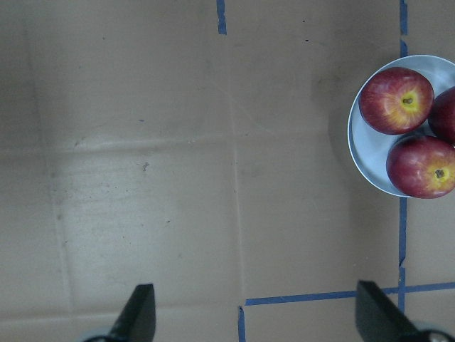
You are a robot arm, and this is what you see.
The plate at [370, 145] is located 35 cm from the end effector's fingertips.
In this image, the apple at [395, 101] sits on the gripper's right.
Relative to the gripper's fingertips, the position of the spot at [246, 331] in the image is lower.
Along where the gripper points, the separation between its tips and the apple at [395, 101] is 22 cm.
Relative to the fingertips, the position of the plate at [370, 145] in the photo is higher.
